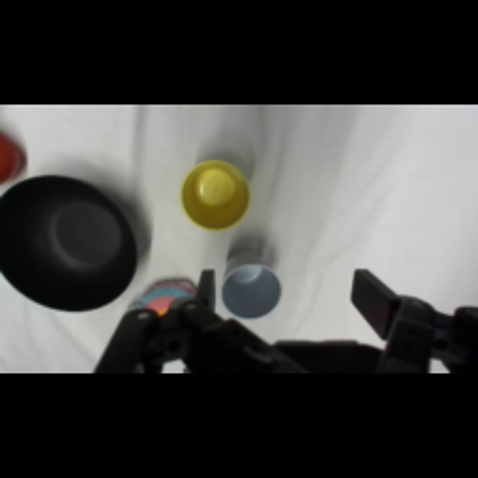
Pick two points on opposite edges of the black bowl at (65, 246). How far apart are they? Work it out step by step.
Real span ≈ 16.7 cm
Edge pixels: (68, 180), (68, 310)
Span in the image = 310 - 180 = 130 px
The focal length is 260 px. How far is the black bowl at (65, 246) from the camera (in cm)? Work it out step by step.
Depth = focal length × real span / span in the image = 260 × 16.7 / 130 = 33.4 cm
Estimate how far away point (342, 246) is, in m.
0.404
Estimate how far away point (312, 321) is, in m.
0.439
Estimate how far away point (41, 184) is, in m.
0.303
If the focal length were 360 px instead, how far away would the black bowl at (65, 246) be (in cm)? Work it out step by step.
Depth = focal length × real span / span in the image = 360 × 16.7 / 130 = 46.2 cm
